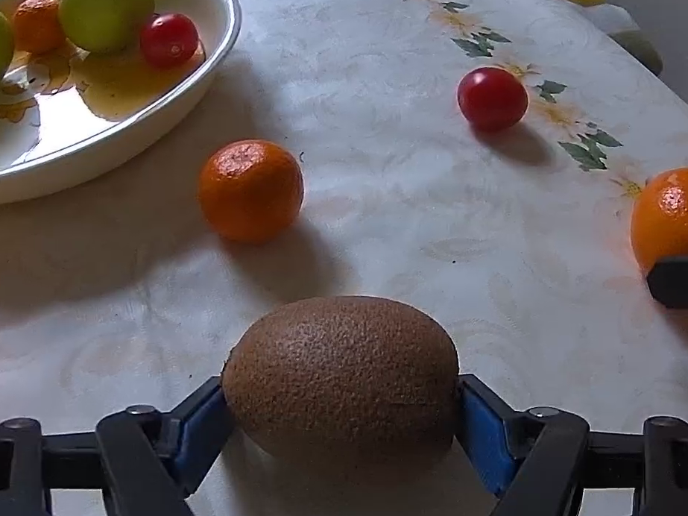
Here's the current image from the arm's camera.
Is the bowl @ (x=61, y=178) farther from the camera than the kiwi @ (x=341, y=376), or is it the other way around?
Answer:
The bowl.
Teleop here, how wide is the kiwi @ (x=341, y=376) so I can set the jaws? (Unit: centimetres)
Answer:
5.6 cm.
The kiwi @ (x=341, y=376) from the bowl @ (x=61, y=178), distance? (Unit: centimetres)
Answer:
13.3 cm.
